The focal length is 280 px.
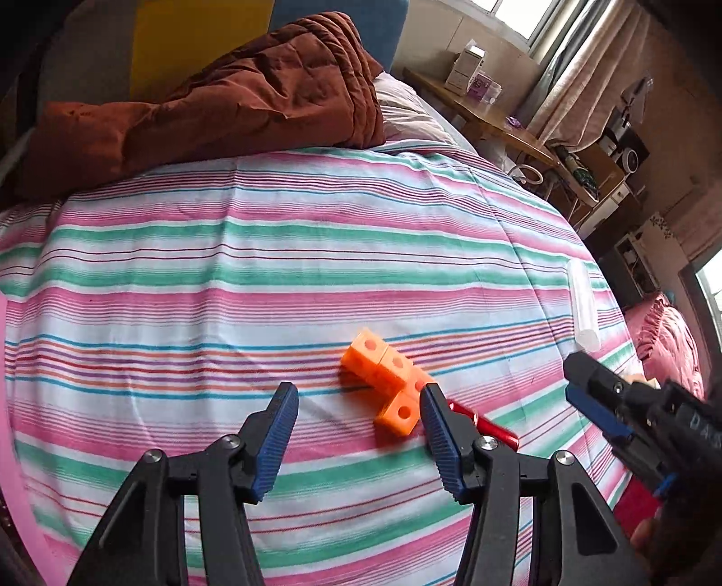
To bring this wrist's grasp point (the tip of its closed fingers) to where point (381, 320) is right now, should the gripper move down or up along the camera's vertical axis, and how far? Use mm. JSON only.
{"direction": "up", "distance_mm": 31}

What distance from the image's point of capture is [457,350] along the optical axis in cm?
20.8

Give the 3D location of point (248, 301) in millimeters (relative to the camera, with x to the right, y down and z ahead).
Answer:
(-73, -9, 174)

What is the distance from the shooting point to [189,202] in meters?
0.195

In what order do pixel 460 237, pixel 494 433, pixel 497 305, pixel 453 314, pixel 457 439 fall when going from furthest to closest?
pixel 460 237, pixel 497 305, pixel 453 314, pixel 494 433, pixel 457 439

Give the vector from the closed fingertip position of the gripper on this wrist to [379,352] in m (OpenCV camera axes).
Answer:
(0.013, -0.012, 0.034)

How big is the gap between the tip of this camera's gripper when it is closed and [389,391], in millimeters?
43

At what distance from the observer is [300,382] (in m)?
0.161

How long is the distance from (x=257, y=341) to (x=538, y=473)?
0.525 ft

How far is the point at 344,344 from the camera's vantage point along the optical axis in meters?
0.182

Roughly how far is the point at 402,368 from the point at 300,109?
0.283 metres

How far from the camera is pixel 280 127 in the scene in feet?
0.760

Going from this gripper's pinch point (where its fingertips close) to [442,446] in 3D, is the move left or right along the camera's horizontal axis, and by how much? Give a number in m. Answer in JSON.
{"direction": "right", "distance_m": 0.029}

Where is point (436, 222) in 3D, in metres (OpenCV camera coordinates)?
(0.081, -0.097, 0.272)

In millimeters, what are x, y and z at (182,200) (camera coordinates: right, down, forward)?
(-155, -101, 193)

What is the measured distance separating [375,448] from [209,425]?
0.322 feet

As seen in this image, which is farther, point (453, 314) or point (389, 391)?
point (453, 314)

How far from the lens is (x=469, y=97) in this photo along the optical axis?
752mm

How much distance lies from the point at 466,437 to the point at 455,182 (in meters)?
0.355

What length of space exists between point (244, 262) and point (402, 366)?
13.1cm

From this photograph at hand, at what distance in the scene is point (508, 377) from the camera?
21.1cm

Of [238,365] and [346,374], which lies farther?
[346,374]

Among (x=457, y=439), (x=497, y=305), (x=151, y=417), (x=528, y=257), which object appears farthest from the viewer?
(x=528, y=257)

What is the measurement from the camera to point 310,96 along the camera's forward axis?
24.7 cm

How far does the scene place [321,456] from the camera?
0.143 metres

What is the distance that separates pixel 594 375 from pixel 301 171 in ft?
0.965

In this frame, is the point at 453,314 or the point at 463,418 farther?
the point at 453,314
